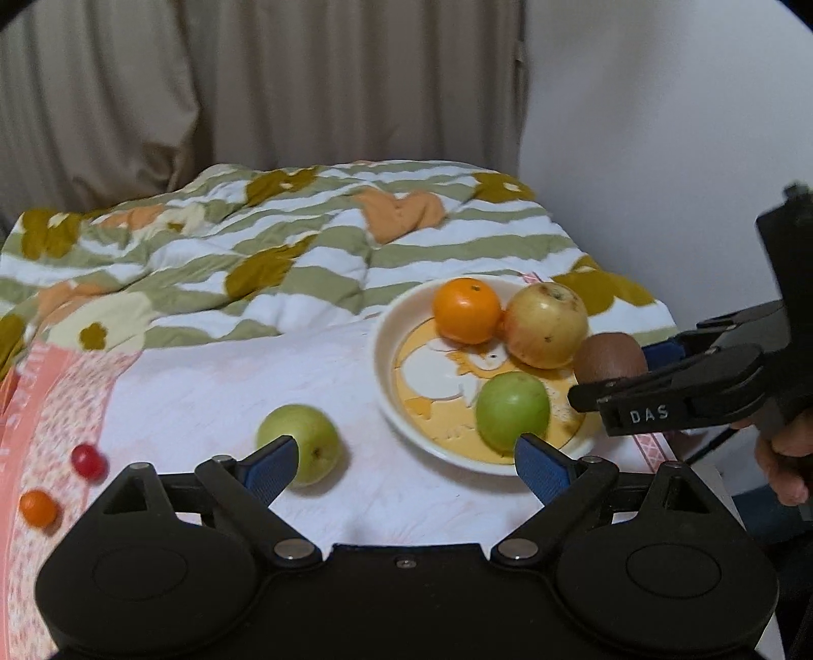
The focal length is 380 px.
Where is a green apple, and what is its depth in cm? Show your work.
Position in the image: (314, 434)
Opposite edges: (273, 410), (328, 472)
Size in pixels = sqrt((328 - 273)**2 + (472 - 410)**2) = 83 px
True size ~ 5.2 cm
Distance from the camera = focal length * true size / size in pixels = 380 * 5.2 / 83 = 23.8 cm
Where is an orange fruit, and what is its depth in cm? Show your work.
Position in the image: (467, 310)
Opposite edges: (433, 299), (499, 321)
Size in pixels = sqrt((499 - 433)**2 + (321 - 299)**2) = 70 px
True size ~ 5.7 cm
Distance from the camera = focal length * true size / size in pixels = 380 * 5.7 / 70 = 30.9 cm
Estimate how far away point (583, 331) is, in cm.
27.6
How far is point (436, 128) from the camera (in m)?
1.238
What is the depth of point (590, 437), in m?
0.233
